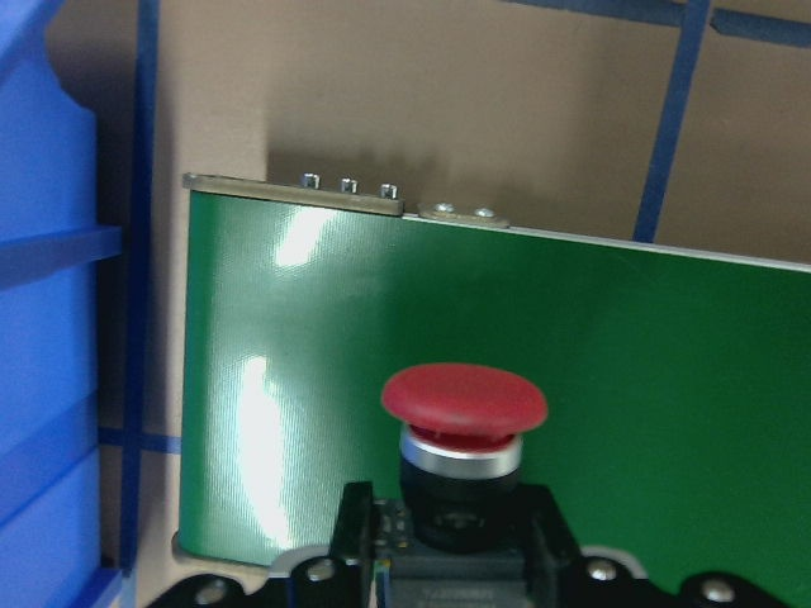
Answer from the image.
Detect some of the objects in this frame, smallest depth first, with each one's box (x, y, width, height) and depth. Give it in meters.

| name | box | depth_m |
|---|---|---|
| green conveyor belt | [180, 191, 631, 414] | 0.225 |
| blue plastic bin | [0, 0, 120, 608] | 0.230 |

